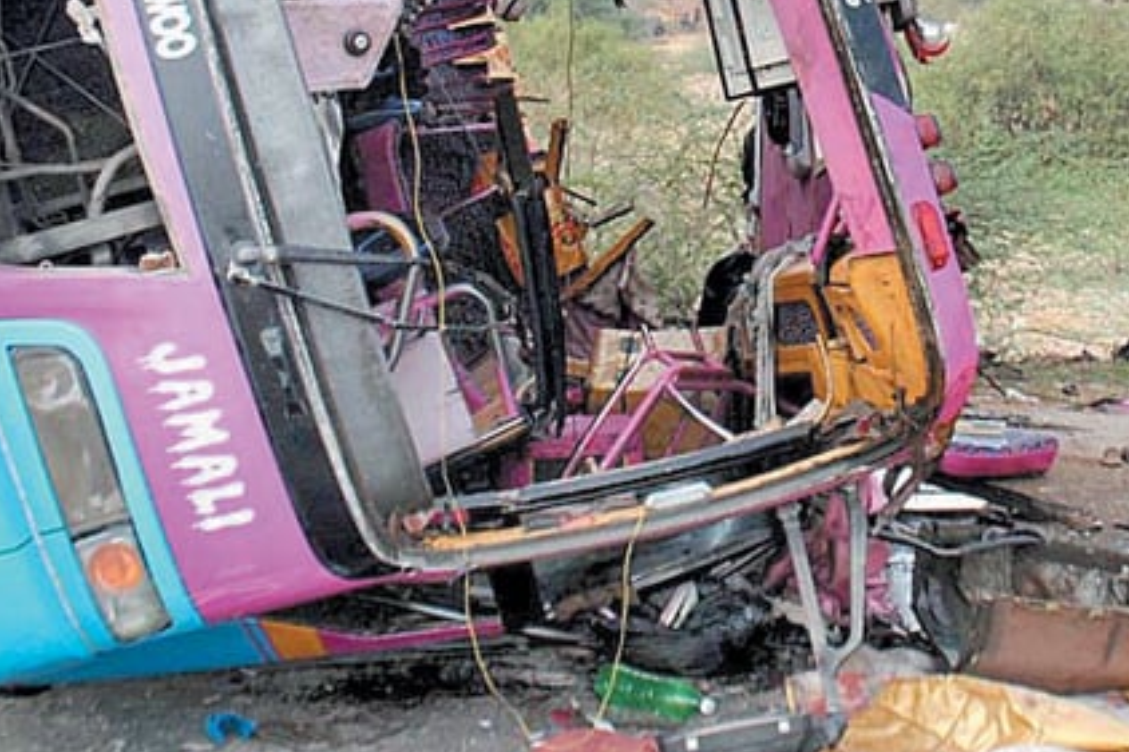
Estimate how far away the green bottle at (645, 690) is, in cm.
397.5
